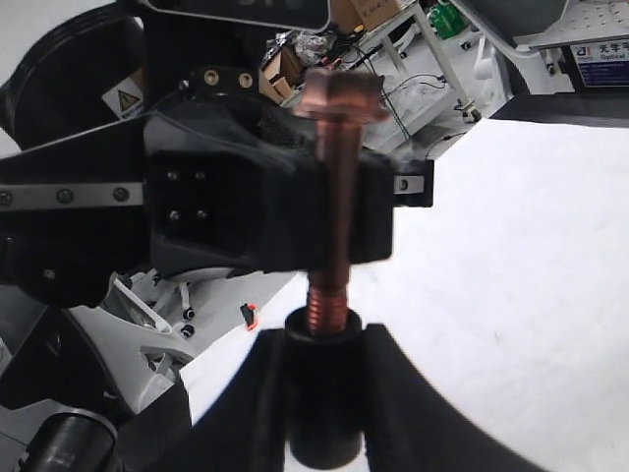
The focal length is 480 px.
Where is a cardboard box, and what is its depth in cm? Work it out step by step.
Location: (285, 66)
Opposite edges: (273, 57), (297, 81)
Size in pixels = √((297 − 273)² + (81 − 57)²) = 34 px
Actual size ≈ 21.4 cm
Depth = focal length × actual size ÷ size in pixels = 480 × 21.4 ÷ 34 = 302.1 cm
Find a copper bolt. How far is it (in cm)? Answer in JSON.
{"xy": [341, 100], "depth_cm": 8.1}
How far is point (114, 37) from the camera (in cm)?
20.7
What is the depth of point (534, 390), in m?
0.37
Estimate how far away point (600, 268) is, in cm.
42.5
